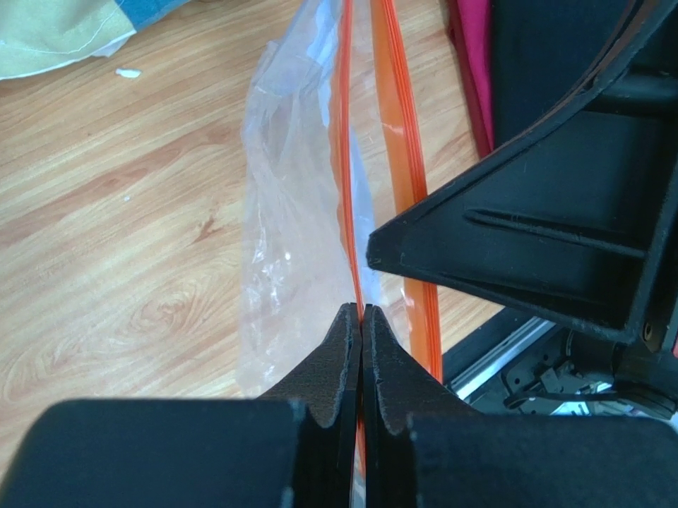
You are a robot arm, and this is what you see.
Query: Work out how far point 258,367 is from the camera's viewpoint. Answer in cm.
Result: That's 37.4 centimetres.
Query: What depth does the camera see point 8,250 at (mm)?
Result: Depth: 321 millimetres.
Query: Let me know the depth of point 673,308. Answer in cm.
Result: Depth: 10.3 centimetres.
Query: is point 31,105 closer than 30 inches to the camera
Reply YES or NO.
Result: YES
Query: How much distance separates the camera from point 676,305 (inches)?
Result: 4.0 inches.
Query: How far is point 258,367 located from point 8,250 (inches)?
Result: It comes to 7.6 inches.
